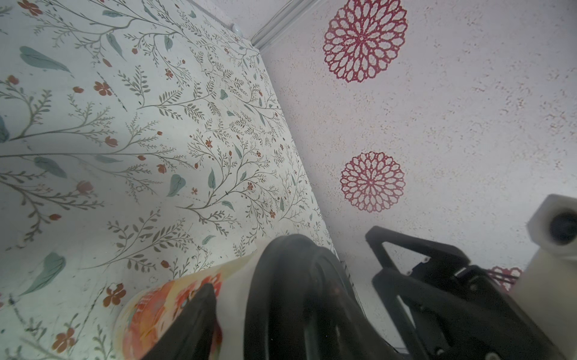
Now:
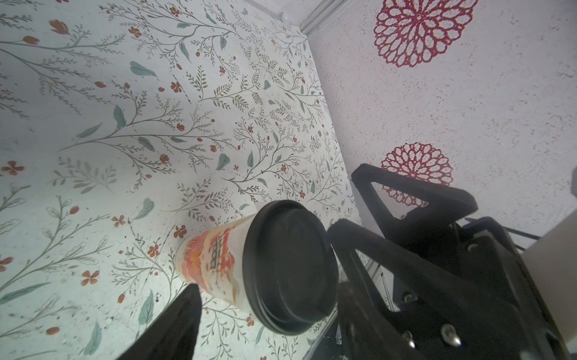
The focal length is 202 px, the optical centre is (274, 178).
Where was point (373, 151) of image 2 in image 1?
[332, 162]
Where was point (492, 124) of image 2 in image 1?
[430, 132]
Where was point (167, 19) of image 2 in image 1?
[87, 2]
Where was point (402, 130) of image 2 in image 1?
[357, 140]
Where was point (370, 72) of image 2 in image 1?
[323, 86]
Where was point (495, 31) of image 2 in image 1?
[423, 53]
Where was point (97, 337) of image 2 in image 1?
out of view
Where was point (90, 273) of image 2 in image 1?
out of view
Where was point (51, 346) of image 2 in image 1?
out of view
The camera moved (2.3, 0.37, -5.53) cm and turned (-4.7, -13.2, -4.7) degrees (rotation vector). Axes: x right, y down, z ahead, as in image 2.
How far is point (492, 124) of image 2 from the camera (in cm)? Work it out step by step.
Match in image 1: (430, 132)
Lens distortion: small
With the camera's turn undone = (430, 132) rotated by (4.7, 13.2, 4.7) degrees = (533, 119)
Shift in x = 533 - 492 = 41 px
Pixels from centre = 533 - 274 = 259 px
Depth = (focal length * move right - pixels from centre * move ahead) / shift = (202 * 2.3 - 259 * (-5.53)) / 41 = (464.6 - (-1432.27)) / 41 = 1896.87 / 41 = 46.3 cm
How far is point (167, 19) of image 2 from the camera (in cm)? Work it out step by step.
Match in image 1: (87, 2)
Lens distortion: small, but non-square pixels can throw off triangulation
Depth by eye ≈ 31.7 cm
